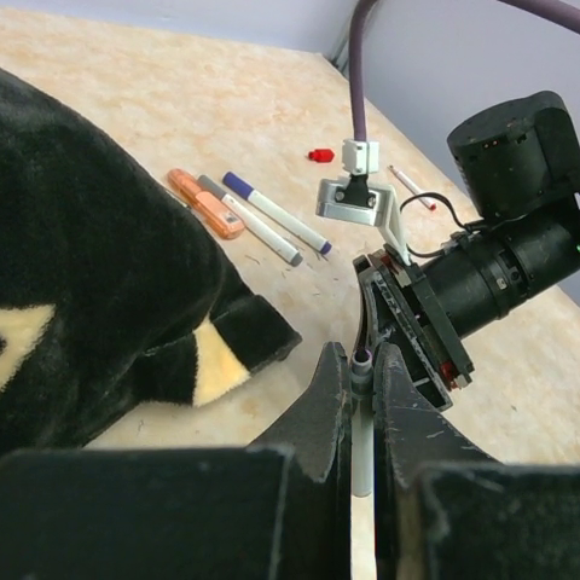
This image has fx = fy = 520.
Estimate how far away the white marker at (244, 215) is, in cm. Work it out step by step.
Actual span ≈ 12.1 cm
Edges: (198, 177), (300, 262)
Span in pixels = √((300 − 198)² + (262 − 177)²) = 133 px
Distance from the camera = focal length × actual span / span in pixels = 520 × 12.1 / 133 = 47.3 cm
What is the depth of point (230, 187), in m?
0.506
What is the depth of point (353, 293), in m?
0.493
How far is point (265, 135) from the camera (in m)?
0.608
